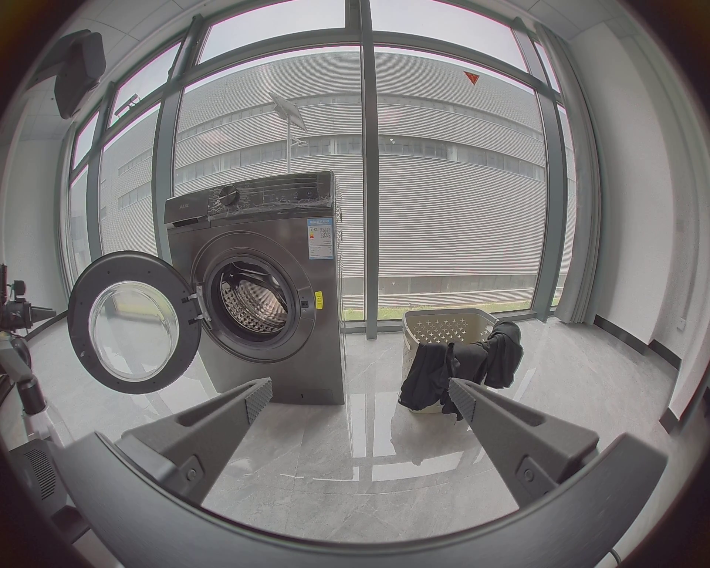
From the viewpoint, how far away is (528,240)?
1.164 meters

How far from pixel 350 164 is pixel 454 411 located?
129.2cm

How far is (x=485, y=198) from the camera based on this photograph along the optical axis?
3.522 ft

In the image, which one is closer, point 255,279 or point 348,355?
point 255,279

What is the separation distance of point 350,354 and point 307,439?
53.3cm

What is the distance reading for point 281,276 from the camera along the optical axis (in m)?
0.536

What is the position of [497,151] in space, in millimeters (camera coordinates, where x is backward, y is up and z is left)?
(-964, 907, -981)

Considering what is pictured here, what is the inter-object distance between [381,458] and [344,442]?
139 millimetres

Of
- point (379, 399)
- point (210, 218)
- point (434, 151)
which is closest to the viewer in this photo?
point (210, 218)

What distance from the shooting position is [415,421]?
2.025 feet

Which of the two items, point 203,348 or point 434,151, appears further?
point 434,151

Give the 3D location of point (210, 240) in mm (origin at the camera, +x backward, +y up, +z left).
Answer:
(-490, 131, 437)

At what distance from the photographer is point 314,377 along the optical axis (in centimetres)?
64.2

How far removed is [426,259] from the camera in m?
1.194

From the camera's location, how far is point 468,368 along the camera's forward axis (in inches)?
19.76

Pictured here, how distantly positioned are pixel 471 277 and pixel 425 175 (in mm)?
766

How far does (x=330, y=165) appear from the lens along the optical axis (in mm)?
1018

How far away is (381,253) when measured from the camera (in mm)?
1181

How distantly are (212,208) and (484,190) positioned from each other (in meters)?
1.473

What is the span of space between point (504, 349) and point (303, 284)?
2.176 ft

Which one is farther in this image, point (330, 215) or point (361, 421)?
point (361, 421)

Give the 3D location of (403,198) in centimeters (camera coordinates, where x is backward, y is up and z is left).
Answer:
(-107.8, 51.3, -29.4)

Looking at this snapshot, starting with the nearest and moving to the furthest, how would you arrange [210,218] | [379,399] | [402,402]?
1. [210,218]
2. [402,402]
3. [379,399]
